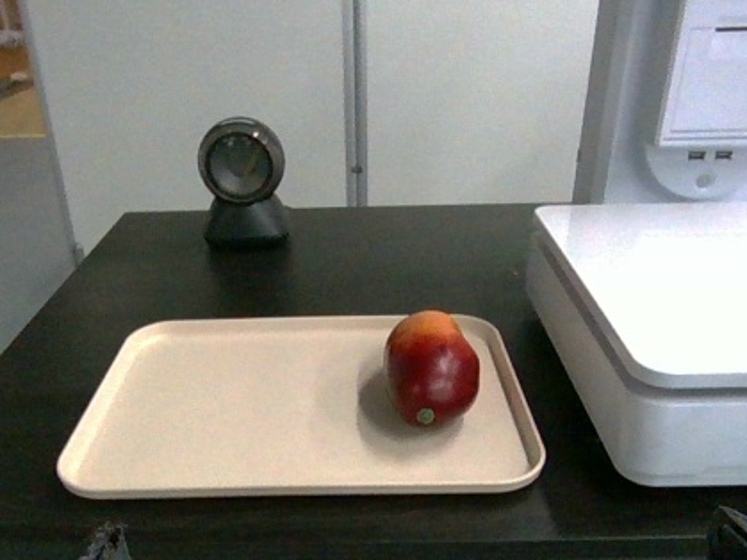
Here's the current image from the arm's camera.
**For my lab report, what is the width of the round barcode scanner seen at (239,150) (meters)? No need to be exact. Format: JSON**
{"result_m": 0.08}

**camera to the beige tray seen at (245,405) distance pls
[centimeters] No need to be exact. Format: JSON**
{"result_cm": 51}

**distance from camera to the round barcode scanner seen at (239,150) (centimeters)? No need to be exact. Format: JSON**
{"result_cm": 74}

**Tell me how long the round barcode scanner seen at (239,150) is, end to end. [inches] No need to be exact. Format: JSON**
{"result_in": 5}

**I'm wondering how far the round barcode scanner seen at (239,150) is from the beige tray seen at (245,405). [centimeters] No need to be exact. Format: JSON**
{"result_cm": 34}

